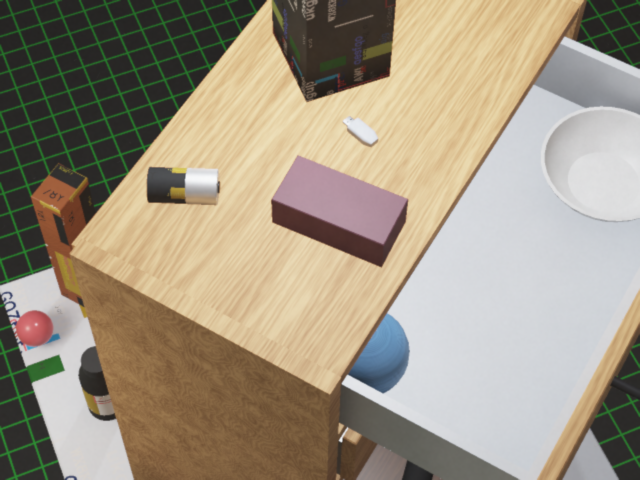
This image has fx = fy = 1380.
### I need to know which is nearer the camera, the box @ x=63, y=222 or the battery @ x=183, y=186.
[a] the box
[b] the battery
b

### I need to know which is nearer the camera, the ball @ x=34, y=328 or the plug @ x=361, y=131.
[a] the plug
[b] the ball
a

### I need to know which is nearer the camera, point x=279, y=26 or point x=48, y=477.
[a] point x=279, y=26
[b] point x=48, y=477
a

